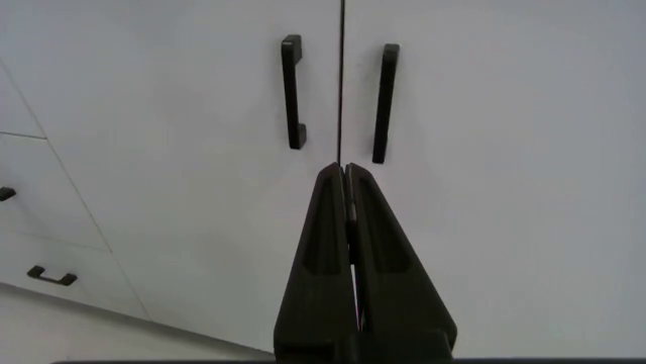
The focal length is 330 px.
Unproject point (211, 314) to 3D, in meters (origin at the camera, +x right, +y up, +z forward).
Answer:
(-0.196, -0.232, 0.587)

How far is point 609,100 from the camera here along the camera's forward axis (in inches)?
9.28

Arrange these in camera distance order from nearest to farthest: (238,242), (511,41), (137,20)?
1. (511,41)
2. (137,20)
3. (238,242)

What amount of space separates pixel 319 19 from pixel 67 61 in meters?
0.28

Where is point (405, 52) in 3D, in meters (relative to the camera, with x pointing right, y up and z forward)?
(0.063, 0.100, 0.248)

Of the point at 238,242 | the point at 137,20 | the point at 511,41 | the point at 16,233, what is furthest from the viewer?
the point at 16,233

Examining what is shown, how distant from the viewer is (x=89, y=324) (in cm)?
77.0

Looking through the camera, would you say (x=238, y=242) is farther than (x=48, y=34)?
Yes

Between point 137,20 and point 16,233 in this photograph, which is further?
point 16,233

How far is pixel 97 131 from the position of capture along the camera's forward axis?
1.282 feet

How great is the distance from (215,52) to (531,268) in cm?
38.0

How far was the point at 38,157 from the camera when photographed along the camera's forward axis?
45.0 centimetres

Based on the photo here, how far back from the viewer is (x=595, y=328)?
1.229ft

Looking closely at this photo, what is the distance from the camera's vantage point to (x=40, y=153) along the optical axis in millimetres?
444

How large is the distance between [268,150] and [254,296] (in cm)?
27.8

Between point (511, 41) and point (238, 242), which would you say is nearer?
point (511, 41)

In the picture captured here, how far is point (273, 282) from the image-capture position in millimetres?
480

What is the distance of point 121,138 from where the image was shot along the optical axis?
38.6 centimetres

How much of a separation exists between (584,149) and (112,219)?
0.58 m

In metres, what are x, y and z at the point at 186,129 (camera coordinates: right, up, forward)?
(-0.145, 0.059, 0.352)

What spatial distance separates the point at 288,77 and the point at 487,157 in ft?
0.60

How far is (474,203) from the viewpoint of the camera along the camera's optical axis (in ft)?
1.03

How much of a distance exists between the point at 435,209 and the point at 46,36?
428 millimetres
